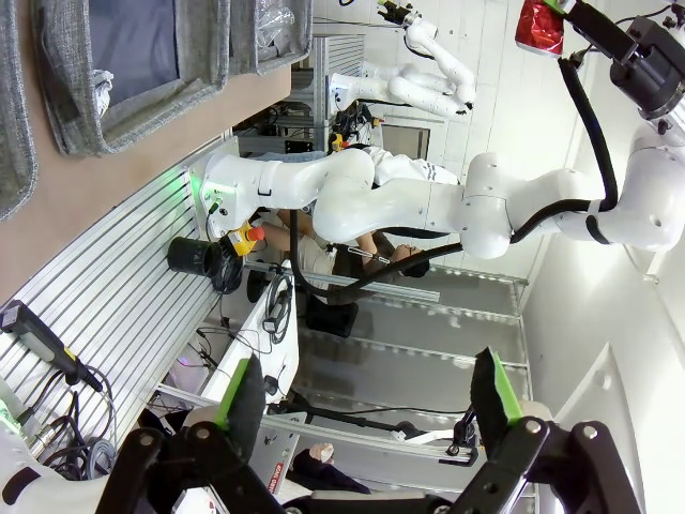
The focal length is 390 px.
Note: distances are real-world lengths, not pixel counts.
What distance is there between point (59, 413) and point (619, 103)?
3321 mm

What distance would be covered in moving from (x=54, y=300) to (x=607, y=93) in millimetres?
3453

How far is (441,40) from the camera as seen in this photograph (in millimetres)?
2861

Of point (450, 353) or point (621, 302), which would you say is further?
point (450, 353)

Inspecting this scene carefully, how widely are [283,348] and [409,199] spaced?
2.795ft

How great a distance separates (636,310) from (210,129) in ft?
7.586

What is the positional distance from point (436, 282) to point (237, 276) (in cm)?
309.1

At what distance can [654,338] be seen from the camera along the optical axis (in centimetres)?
156.1

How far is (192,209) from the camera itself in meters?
0.867

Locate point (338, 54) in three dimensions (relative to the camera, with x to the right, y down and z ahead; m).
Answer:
(-0.041, -1.132, 1.898)

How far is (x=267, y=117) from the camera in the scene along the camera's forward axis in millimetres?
2334

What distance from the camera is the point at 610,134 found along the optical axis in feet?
7.681

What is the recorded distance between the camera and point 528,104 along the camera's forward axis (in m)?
2.988

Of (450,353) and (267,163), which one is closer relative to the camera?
(267,163)

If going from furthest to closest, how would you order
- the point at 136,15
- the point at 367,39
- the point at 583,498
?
1. the point at 367,39
2. the point at 136,15
3. the point at 583,498

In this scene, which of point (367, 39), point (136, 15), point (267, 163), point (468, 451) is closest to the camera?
point (136, 15)

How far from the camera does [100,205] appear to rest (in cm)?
41.6

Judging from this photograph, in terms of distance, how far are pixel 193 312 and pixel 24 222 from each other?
2.224 ft

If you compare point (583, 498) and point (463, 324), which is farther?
point (463, 324)

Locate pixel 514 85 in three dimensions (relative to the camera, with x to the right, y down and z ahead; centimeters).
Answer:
(146.9, -155.2, 292.7)

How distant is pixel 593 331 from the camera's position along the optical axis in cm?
227.7

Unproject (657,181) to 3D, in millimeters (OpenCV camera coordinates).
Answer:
(342, -89, 320)

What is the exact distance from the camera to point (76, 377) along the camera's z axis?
1.685 feet
